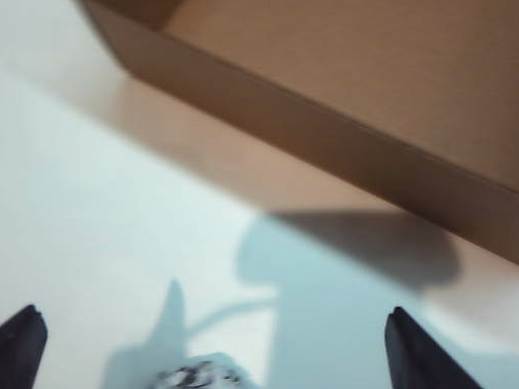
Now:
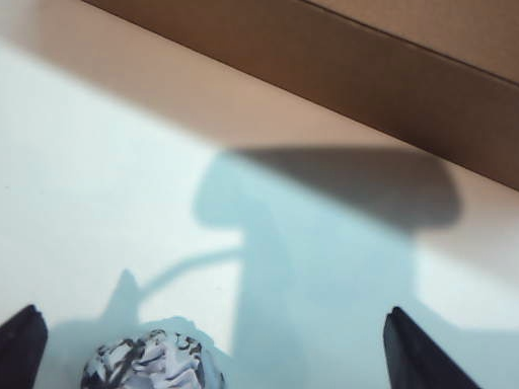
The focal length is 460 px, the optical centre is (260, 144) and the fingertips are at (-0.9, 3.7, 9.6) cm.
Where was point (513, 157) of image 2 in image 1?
[496, 231]
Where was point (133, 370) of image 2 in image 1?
out of view
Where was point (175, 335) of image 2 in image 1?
[220, 367]
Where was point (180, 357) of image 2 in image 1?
[224, 384]
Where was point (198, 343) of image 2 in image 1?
[238, 374]
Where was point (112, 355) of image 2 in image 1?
[170, 379]
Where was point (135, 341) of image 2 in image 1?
[189, 369]
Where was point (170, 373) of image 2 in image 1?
out of view
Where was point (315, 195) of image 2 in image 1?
[337, 254]
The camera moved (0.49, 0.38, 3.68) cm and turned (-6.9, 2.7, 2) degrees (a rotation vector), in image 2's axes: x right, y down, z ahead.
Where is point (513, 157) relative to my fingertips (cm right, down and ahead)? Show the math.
Match in image 1: (496, 231)
Lens distortion: small
With the camera's turn undone = (496, 231) rotated by (6.9, -2.7, -2) degrees = (468, 166)
Parallax in x = 468 - 513 = -45 px
Pixels from centre = 468 - 260 = 208 px
Depth = (focal length * move right - pixels from centre * move ahead) / parallax = (460 * 0.49 - 208 * 3.68) / (-45) = (225.4 - 765.44) / (-45) = -540.04 / (-45) = 12.0 cm
Right of the camera = (x - centre x) * depth / focal length = (513 - 260) * 12.0 / 460 = 6.6 cm
Down from the camera = (y - centre y) * depth / focal length = (157 - 144) * 12.0 / 460 = 0.3 cm
From the fingertips = (right, down, depth) - fingertips = (6.6, 0.3, 12.0) - (-0.9, 3.7, 9.6) = (7.5, -3.4, 2.4) cm
Between the fingers? no
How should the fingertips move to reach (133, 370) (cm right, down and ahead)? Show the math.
Match in image 1: out of view, so can't triangulate
Depth by eye ≈ 12.1 cm
Right of the camera = (x - centre x) * depth / focal length = (133 - 260) * 12.1 / 460 = -3.3 cm
Down from the camera = (y - centre y) * depth / focal length = (370 - 144) * 12.1 / 460 = 5.9 cm
From the fingertips = (right, down, depth) - fingertips = (-3.3, 5.9, 12.1) - (-0.9, 3.7, 9.6) = (-2.4, 2.2, 2.5) cm
Between the fingers? no
